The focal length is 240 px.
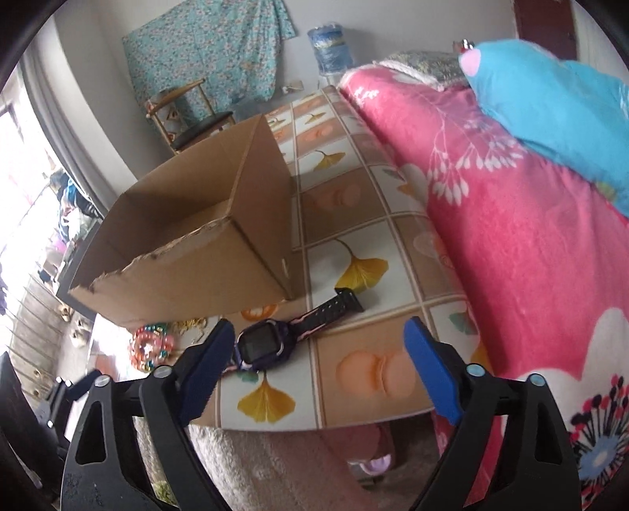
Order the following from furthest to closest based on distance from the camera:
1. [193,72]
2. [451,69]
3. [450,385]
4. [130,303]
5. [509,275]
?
[193,72]
[451,69]
[130,303]
[509,275]
[450,385]

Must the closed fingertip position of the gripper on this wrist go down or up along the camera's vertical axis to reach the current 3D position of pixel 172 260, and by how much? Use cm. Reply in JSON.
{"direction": "up", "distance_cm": 3.6}

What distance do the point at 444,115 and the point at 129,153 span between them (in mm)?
1737

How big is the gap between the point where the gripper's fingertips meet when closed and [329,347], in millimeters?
58

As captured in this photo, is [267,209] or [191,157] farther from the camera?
[191,157]

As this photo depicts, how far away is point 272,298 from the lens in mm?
207

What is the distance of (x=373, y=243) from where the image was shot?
0.221 m

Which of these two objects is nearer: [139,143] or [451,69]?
[451,69]

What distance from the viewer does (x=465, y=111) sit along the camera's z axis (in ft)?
0.975

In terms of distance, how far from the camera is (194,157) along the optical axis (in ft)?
0.980

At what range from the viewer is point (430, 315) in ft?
0.551

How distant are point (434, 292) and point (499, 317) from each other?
68mm

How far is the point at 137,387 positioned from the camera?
6.0 cm

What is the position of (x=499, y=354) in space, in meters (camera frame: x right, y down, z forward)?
(0.149, 0.080, 0.150)

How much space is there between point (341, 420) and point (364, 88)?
60.1cm

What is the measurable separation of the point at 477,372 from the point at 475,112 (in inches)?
16.51

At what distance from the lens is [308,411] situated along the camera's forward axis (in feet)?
0.490

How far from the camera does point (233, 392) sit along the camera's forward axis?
171 millimetres

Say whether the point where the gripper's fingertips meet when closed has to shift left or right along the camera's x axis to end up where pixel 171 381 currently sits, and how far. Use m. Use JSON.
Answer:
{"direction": "left", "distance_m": 0.052}

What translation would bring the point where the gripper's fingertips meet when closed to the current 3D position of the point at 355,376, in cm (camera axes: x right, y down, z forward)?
(2.3, 4.8, 2.9)

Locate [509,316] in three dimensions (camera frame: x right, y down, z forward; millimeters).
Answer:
(156, 47, 152)

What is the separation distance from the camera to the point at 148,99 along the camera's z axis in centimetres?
118.2

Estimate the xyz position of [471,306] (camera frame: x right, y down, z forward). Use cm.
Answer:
(13.7, 4.3, 18.8)

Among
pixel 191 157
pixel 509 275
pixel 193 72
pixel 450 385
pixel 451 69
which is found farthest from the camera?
pixel 193 72

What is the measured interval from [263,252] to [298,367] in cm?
9.2

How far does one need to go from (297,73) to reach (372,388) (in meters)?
1.910

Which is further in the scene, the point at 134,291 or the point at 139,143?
the point at 139,143
